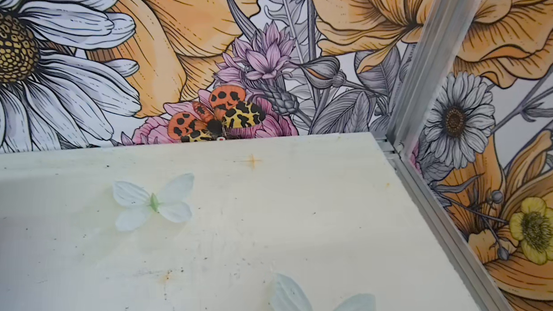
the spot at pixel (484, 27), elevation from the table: 6.2 in.
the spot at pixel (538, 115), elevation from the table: 4.7 in.
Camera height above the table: 11.0 in.
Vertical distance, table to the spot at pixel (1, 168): 0.0 in.
